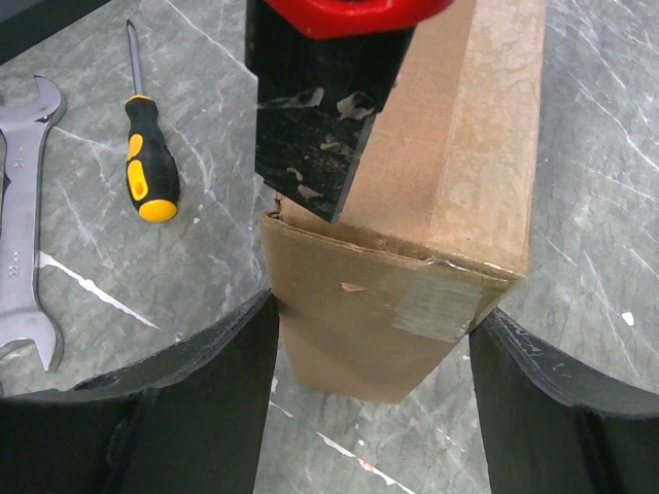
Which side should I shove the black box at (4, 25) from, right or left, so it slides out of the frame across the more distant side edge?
left
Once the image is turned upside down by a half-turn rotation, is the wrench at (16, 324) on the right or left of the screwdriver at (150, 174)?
right
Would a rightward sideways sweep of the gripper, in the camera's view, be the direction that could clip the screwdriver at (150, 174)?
no
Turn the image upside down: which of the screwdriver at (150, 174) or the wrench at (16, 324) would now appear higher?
the wrench
